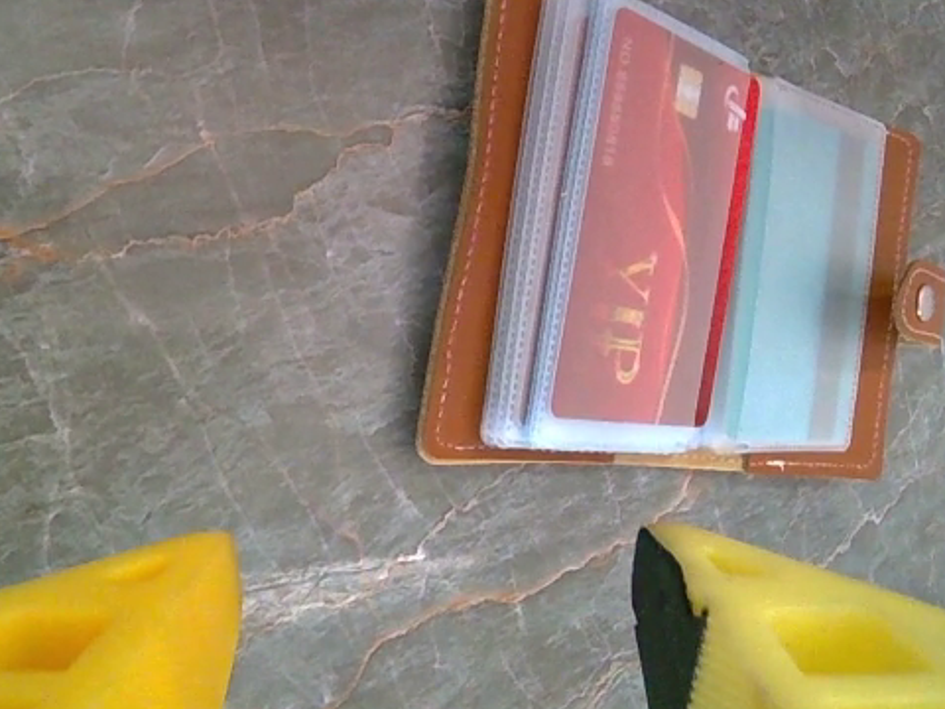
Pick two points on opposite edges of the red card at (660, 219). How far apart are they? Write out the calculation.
True size ≈ 8.5 cm
Endpoints: (627, 420), (689, 43)
Apparent size = √((689 - 627)² + (420 - 43)²) = 382 px
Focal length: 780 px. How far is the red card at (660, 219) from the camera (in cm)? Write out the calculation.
Distance from the camera = focal length · true size / apparent size = 780 · 8.5 / 382 = 17.4 cm
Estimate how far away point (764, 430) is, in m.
0.198
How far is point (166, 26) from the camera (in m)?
0.132
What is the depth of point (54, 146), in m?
0.124
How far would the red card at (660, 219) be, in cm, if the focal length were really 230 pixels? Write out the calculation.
Distance from the camera = focal length · true size / apparent size = 230 · 8.5 / 382 = 5.1 cm
